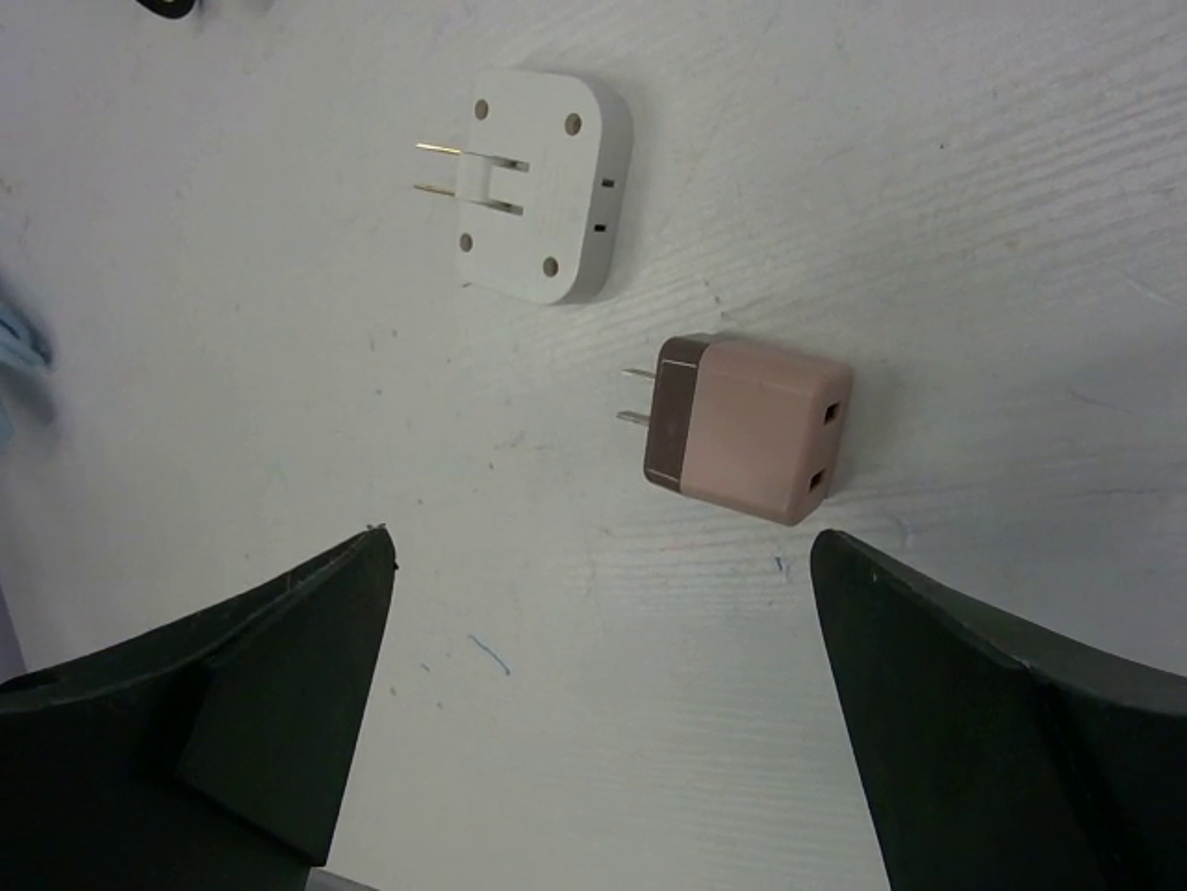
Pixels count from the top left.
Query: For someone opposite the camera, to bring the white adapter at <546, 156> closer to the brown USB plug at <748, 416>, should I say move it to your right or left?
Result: left
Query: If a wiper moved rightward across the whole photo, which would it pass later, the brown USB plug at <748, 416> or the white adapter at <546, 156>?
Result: the brown USB plug
